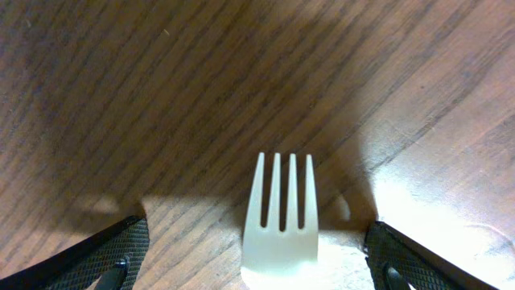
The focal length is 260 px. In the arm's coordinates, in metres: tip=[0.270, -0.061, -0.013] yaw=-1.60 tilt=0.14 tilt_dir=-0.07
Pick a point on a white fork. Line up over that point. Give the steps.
White fork: at (279, 258)
Going straight down, the gripper lands at: (254, 239)
Offset right in the image ≈ 0.009 m
Offset up in the image ≈ -0.006 m
Image right, in the arm's axes = (cos(yaw), sin(yaw)) = (cos(-1.60), sin(-1.60)) = (-0.029, -1.000)
Image up, in the arm's axes = (-sin(yaw), cos(yaw)) = (1.000, -0.029)
Move = offset right · image right + offset up · image up = 0.009 · (-0.029, -1.000) + (-0.006) · (1.000, -0.029) = (-0.006, -0.009) m
New position = tip + move = (0.270, -0.061) + (-0.006, -0.009) = (0.264, -0.070) m
Distance to move = √((-0.006)² + (-0.009)²) = 0.011 m
Lined up before the move (within 0.02 m)? 0.011 < 0.02, so yes
